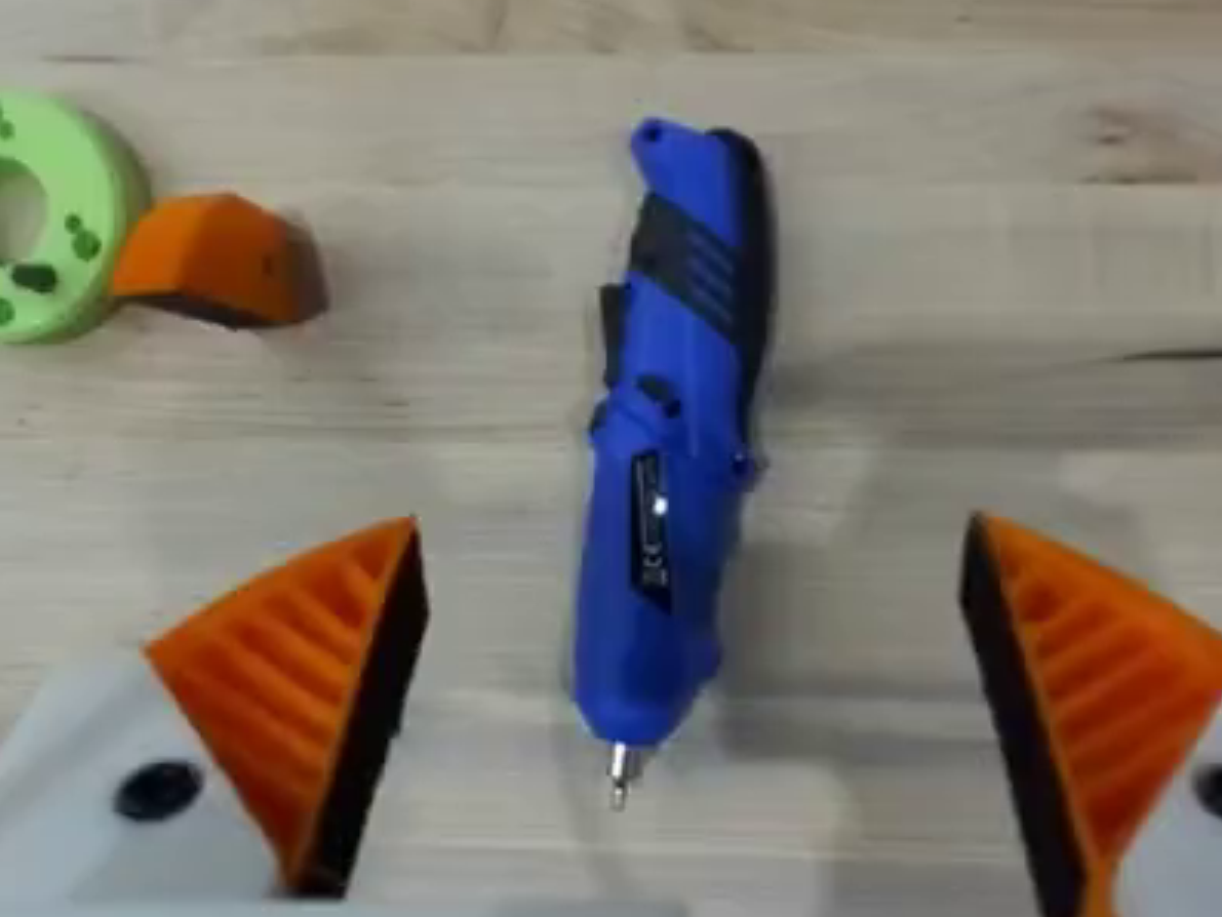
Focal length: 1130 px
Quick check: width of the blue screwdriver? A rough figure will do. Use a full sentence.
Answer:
The width of the blue screwdriver is 5 cm.
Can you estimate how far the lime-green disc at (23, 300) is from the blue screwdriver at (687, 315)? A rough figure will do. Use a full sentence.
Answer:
The lime-green disc at (23, 300) lies at a distance from the blue screwdriver at (687, 315) of about 23 cm.
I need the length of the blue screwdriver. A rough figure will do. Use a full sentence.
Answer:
The maximum extent of the blue screwdriver is roughly 20 cm.
